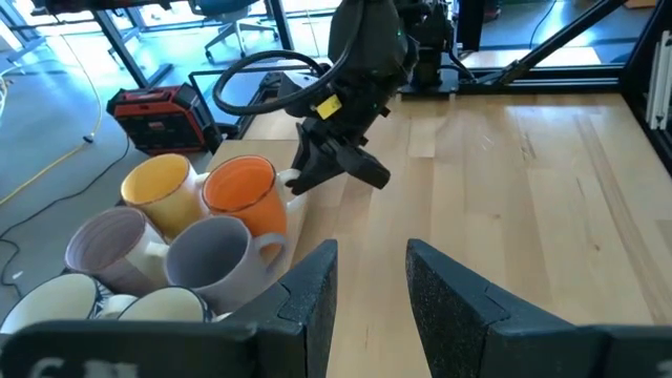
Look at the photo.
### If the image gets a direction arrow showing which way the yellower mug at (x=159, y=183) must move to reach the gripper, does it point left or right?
right

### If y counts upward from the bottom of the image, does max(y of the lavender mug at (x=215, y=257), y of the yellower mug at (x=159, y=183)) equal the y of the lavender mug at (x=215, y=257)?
no

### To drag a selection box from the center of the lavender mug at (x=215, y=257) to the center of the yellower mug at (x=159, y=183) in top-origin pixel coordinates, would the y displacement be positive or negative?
negative

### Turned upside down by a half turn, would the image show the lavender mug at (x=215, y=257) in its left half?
no

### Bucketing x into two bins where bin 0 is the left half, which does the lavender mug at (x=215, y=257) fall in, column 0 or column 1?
column 0

